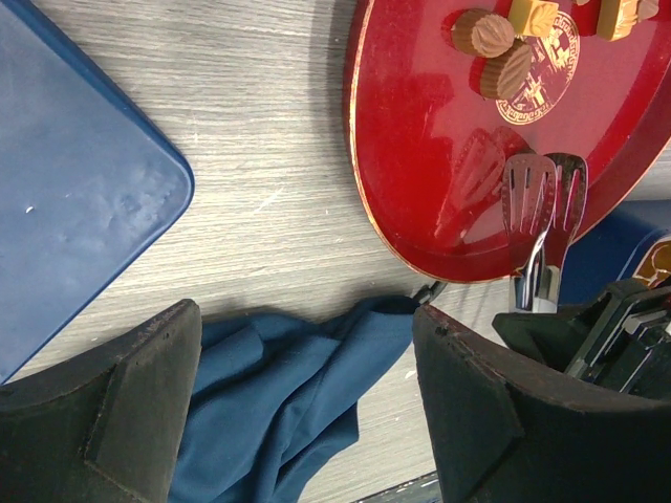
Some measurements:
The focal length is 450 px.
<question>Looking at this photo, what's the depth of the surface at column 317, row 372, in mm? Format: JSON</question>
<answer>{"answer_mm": 318}</answer>
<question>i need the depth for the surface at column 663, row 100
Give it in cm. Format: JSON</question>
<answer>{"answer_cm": 36.5}</answer>
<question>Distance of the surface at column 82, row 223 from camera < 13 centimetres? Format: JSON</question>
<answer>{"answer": false}</answer>
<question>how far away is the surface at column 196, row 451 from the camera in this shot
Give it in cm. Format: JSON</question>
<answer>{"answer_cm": 26.8}</answer>
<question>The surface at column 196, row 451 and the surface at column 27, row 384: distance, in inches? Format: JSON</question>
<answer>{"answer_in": 8.5}</answer>
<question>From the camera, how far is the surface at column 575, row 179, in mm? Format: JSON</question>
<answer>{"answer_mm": 317}</answer>
